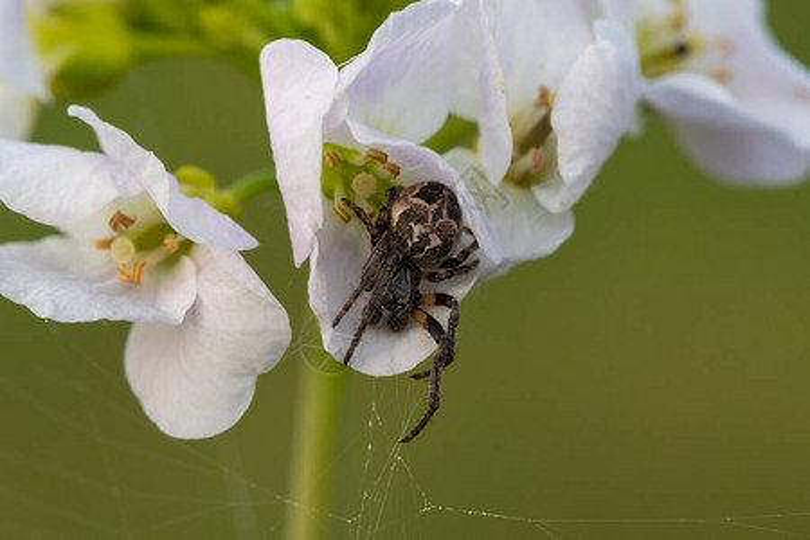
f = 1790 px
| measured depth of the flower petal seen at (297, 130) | 96 millimeters |
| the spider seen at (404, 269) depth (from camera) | 102 millimeters |
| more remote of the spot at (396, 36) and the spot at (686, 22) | the spot at (686, 22) |
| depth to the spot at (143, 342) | 108 millimeters |
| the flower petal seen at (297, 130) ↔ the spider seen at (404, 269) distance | 11 millimeters |
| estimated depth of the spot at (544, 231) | 108 millimeters |
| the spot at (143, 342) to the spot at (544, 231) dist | 25 millimeters |
